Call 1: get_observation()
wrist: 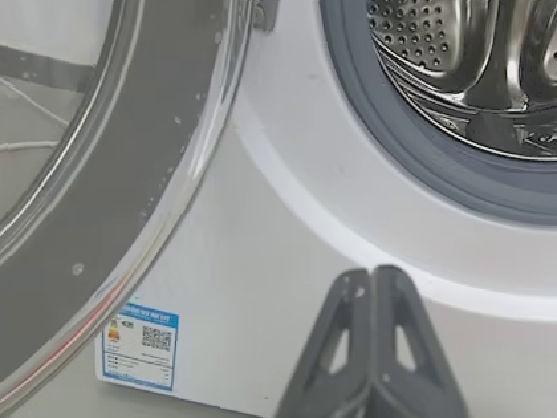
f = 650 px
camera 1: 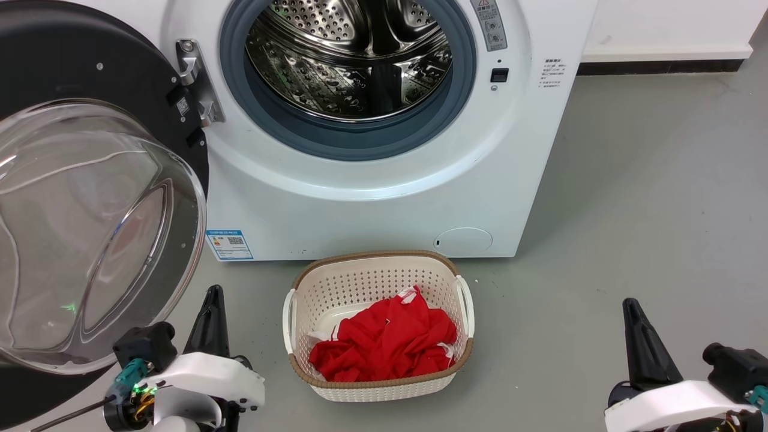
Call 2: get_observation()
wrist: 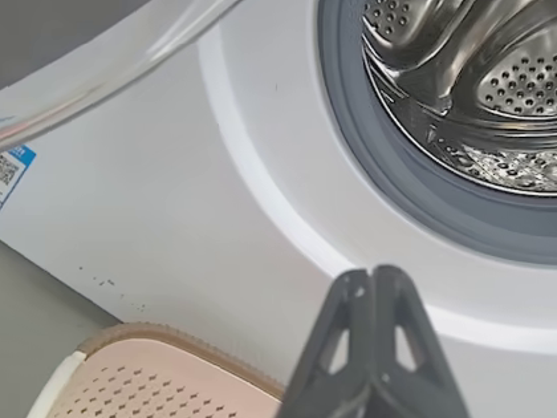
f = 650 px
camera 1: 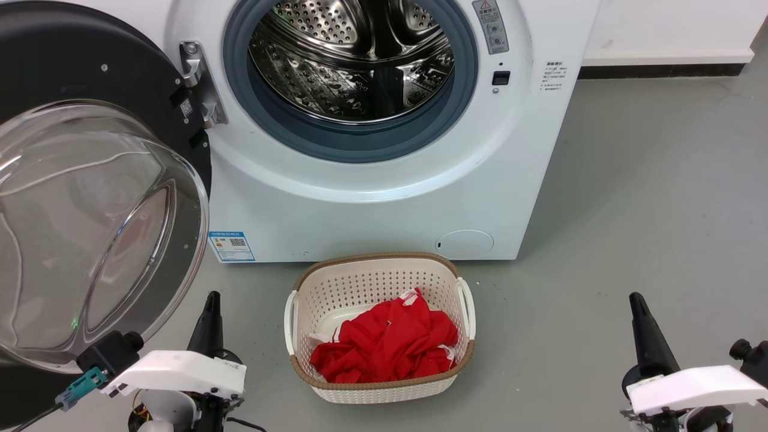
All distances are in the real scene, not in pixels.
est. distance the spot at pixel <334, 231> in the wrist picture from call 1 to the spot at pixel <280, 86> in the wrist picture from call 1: 11.8 cm
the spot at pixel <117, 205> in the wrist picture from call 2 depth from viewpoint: 55.6 cm
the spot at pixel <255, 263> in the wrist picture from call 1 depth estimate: 52.9 cm
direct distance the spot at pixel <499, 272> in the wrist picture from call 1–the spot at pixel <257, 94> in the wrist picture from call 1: 23.1 cm
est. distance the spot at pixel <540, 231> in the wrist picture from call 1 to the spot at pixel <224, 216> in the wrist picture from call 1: 24.1 cm
